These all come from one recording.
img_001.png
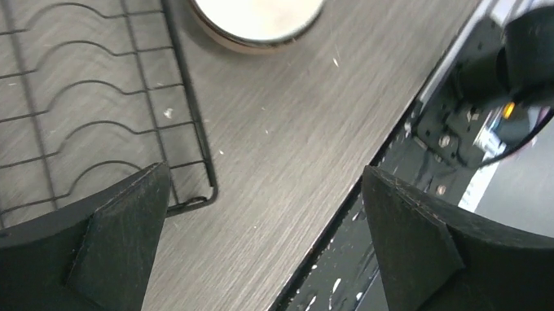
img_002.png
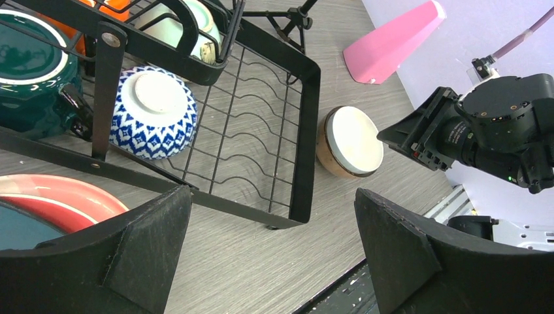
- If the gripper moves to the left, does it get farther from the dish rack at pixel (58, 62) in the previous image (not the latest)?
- no
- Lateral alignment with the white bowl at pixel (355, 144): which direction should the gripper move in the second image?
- right
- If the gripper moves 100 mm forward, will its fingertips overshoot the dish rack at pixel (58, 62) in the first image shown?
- no
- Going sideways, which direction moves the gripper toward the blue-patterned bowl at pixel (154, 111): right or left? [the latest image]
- left
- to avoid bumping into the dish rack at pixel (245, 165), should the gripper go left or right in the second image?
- right
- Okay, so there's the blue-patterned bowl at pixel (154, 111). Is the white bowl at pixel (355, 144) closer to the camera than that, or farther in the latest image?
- farther
